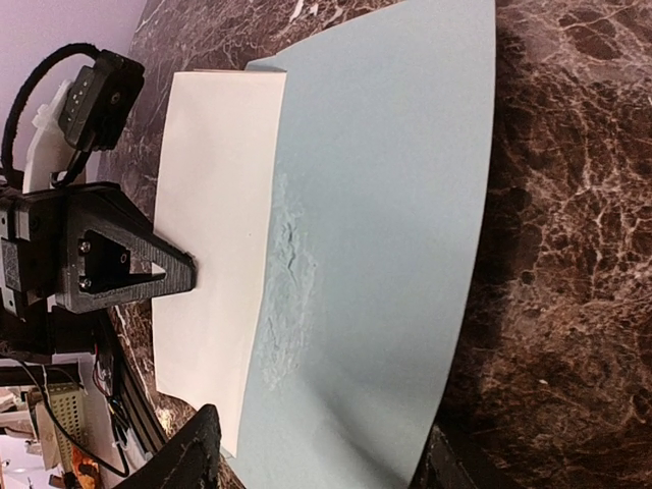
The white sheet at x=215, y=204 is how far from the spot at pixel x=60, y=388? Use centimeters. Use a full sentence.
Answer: distance from the spot at pixel x=60, y=388 to the white sheet at x=215, y=204 is roughly 68.1cm
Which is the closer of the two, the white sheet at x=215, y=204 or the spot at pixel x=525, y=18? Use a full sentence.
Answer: Between the spot at pixel x=525, y=18 and the white sheet at x=215, y=204, the nearer to the camera turns out to be the spot at pixel x=525, y=18.
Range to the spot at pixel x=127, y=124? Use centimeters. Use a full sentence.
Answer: The camera is separated from the spot at pixel x=127, y=124 by 34.3cm.
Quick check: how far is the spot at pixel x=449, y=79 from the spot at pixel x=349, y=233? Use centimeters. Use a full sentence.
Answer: The spot at pixel x=449, y=79 and the spot at pixel x=349, y=233 sit about 5.7cm from each other.
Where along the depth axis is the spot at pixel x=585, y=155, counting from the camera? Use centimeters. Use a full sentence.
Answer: The spot at pixel x=585, y=155 has a depth from the camera of 6.7cm.
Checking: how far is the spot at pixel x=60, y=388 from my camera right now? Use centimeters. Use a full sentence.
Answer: Relative to the camera, the spot at pixel x=60, y=388 sits at a depth of 53.8cm.
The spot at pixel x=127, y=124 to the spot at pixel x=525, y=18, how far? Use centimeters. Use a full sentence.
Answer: The spot at pixel x=127, y=124 and the spot at pixel x=525, y=18 are 39.1cm apart.
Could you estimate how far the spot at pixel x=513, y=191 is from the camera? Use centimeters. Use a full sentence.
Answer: In camera coordinates, the spot at pixel x=513, y=191 has a depth of 8.1cm.
